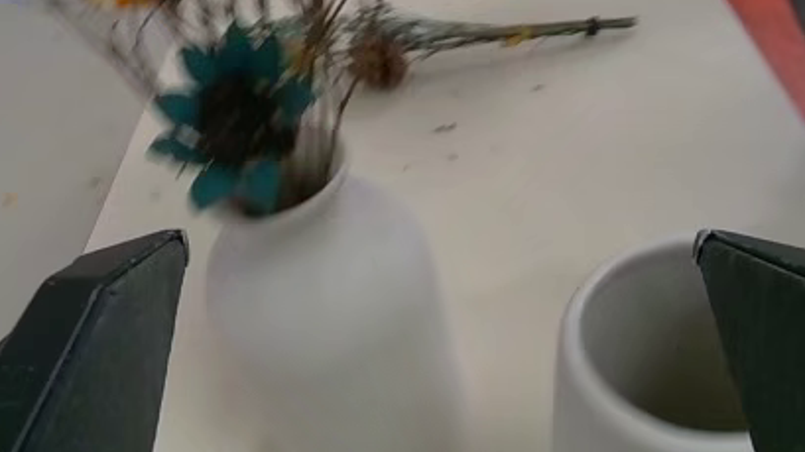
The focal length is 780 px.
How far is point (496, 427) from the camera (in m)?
0.286
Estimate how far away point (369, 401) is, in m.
0.235
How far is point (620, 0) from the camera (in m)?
0.480
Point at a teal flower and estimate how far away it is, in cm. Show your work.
Position in the image: (235, 118)
Endpoints: (196, 204), (255, 40)
Apparent span = √((255 − 196)² + (204 − 40)²) = 174 px
Real span ≈ 4.2 cm
Depth = focal length × real span / apparent span = 780 × 4.2 / 174 = 18.8 cm
